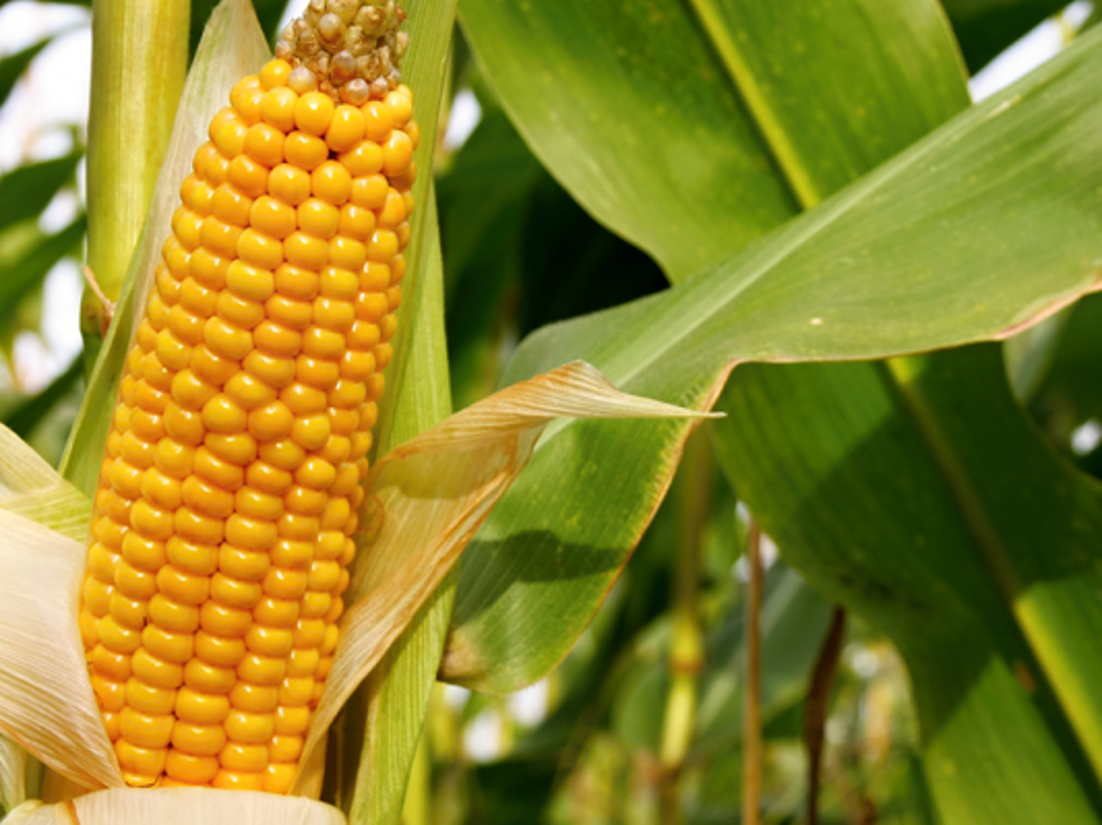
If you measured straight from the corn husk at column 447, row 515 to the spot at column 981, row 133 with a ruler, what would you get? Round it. 0.14m
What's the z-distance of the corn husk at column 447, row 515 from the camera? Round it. 0.30m
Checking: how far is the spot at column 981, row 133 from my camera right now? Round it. 0.33m
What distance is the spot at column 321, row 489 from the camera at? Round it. 0.29m
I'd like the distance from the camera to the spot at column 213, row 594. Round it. 0.29m
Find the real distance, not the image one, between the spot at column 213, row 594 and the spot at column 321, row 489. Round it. 0.03m
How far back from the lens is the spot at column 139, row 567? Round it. 0.29m
